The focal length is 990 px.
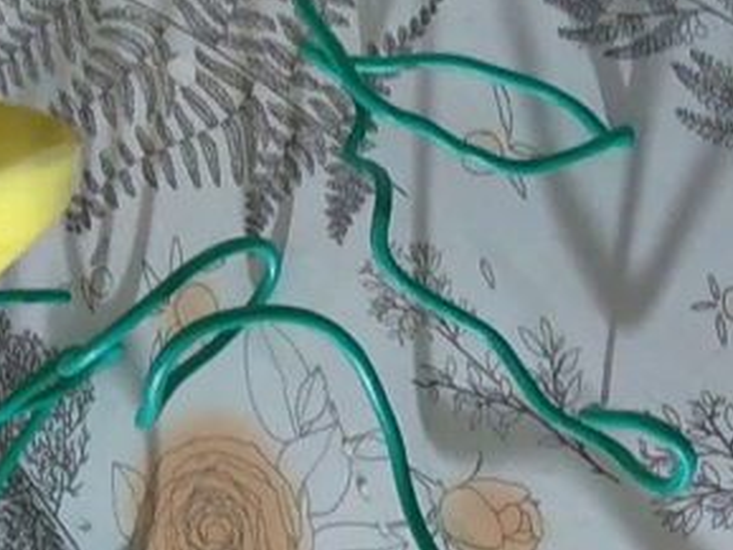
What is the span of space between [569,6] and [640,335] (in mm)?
58

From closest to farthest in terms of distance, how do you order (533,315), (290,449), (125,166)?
(533,315) < (290,449) < (125,166)

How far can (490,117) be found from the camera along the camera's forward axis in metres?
0.175

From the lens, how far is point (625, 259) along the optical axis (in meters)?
0.163

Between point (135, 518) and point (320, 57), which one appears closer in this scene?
point (320, 57)

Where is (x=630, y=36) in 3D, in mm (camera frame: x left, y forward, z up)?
(-45, 164, 41)

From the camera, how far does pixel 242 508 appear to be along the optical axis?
19.6 cm

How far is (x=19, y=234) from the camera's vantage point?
0.372 feet

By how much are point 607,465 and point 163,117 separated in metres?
0.113

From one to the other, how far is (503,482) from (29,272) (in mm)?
115

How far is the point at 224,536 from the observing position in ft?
0.649

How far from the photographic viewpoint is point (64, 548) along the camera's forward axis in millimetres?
216

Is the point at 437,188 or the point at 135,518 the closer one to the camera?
the point at 437,188

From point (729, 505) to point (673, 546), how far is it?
0.45 inches

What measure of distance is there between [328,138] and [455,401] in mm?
55

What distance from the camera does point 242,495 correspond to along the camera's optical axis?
19.6 cm

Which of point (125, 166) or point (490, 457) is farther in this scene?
point (125, 166)

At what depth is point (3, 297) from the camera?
0.225m

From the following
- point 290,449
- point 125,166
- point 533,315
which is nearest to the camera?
point 533,315

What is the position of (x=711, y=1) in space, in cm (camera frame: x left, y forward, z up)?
(-5.7, 15.8, 4.5)

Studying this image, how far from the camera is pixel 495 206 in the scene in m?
0.174

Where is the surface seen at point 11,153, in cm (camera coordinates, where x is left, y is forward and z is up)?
(3.6, 10.6, 1.3)

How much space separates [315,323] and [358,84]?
4.6 cm
